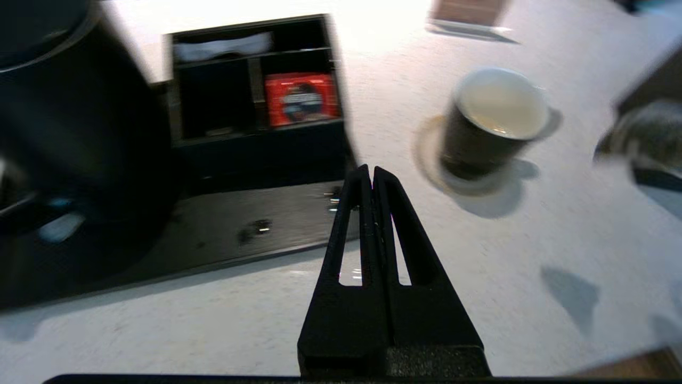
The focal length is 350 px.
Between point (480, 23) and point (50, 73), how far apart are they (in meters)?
0.524

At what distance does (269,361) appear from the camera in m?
0.300

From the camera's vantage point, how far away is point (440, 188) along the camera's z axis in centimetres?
39.6

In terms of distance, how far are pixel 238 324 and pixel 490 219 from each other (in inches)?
11.03

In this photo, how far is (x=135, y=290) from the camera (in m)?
0.318

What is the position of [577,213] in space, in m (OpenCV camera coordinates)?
(0.264, 0.024, 0.392)

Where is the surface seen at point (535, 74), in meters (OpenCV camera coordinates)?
(0.271, -0.167, 0.492)

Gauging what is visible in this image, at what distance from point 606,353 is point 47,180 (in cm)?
50.7

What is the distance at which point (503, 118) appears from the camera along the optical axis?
0.355 meters

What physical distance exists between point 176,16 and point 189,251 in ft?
1.181

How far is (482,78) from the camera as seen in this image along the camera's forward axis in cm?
35.1

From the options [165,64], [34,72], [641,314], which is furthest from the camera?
[165,64]

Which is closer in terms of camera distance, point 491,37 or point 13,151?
point 13,151

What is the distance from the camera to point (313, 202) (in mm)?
370

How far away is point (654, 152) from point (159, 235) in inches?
15.09

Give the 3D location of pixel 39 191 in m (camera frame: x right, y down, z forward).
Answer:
(-0.251, 0.000, 0.284)

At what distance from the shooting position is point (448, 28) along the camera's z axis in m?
0.529

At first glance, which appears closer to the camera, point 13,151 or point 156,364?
point 13,151

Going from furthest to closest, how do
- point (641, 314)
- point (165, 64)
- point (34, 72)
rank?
point (165, 64), point (641, 314), point (34, 72)

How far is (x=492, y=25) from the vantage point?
1.708 feet

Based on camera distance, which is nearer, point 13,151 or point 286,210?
point 13,151

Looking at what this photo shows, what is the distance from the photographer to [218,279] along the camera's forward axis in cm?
33.0
